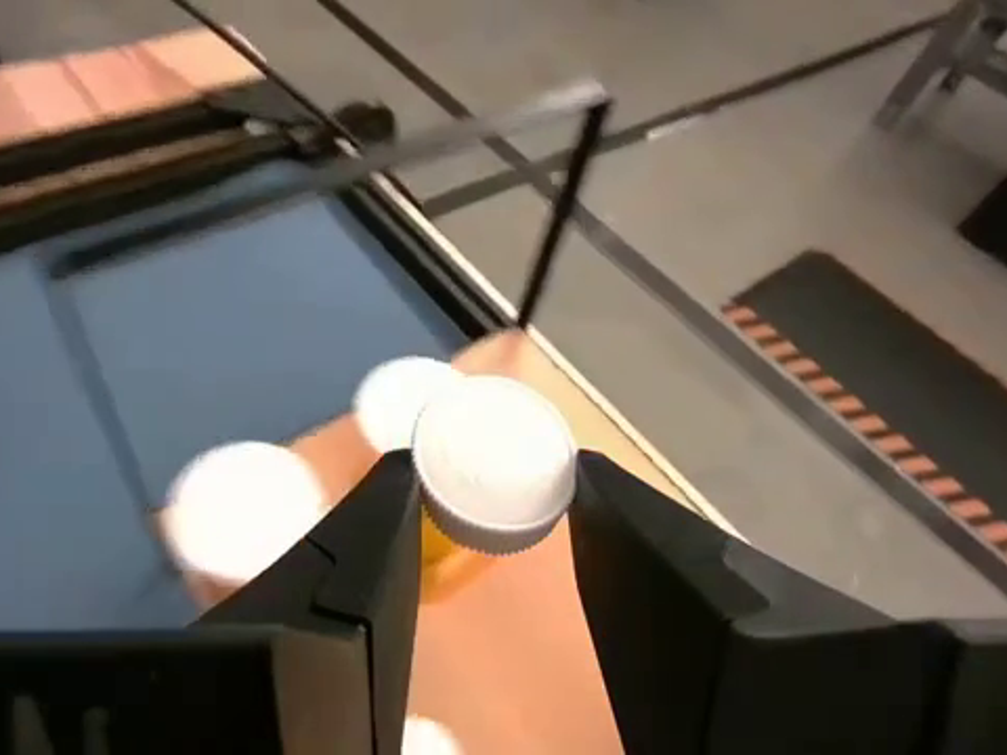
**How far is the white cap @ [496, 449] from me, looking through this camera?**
about 9.9 cm

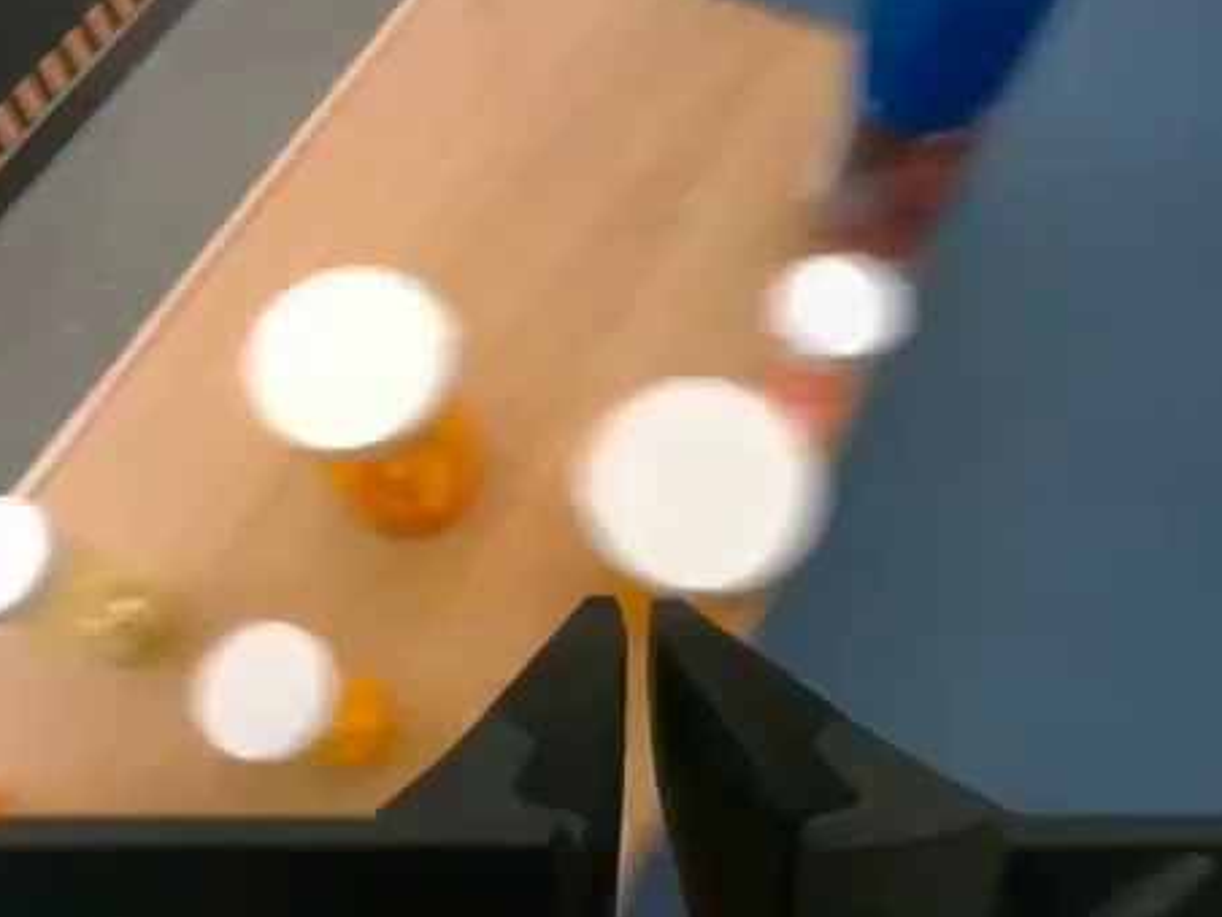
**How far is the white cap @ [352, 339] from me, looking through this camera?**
about 18.8 cm

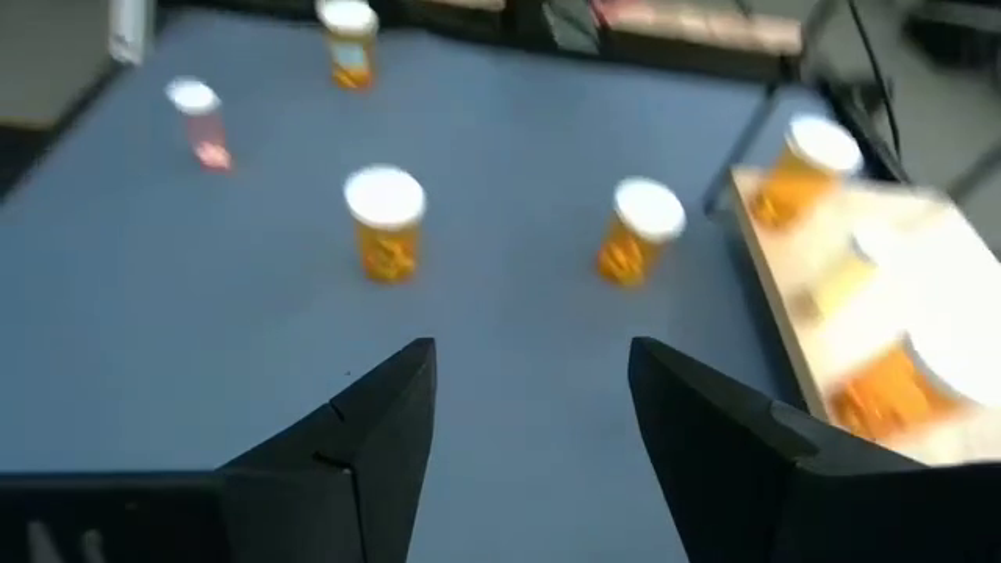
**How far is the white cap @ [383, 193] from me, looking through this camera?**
about 31.0 cm

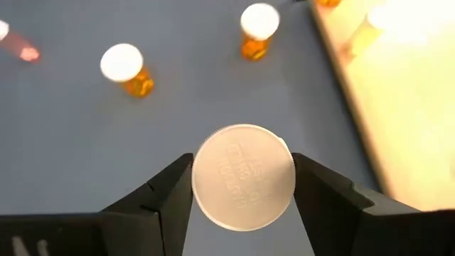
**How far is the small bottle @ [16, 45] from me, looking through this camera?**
about 30.4 cm

